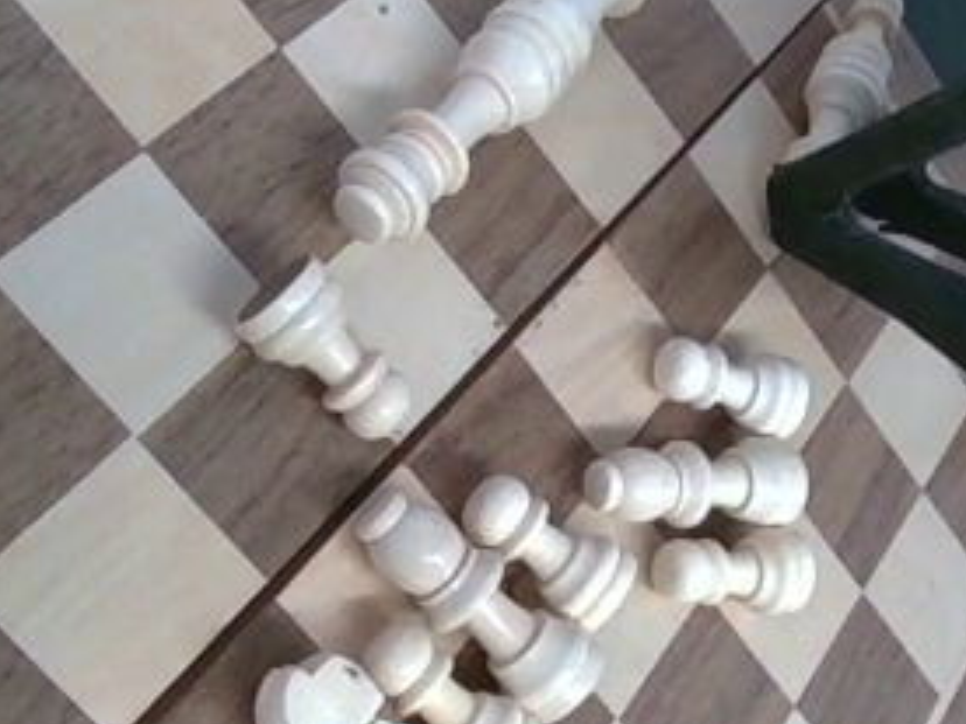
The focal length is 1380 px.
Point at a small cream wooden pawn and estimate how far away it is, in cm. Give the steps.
Pixel: (586, 571)
Opposite edges: (469, 498), (623, 601)
Size in the image = √((623 − 469)² + (601 − 498)²) = 185 px
Real size ≈ 3.0 cm
Distance from the camera = focal length × real size ÷ size in the image = 1380 × 3.0 ÷ 185 = 22.4 cm
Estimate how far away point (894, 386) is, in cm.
29.0
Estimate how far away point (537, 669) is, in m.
0.205
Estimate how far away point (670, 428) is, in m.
0.248
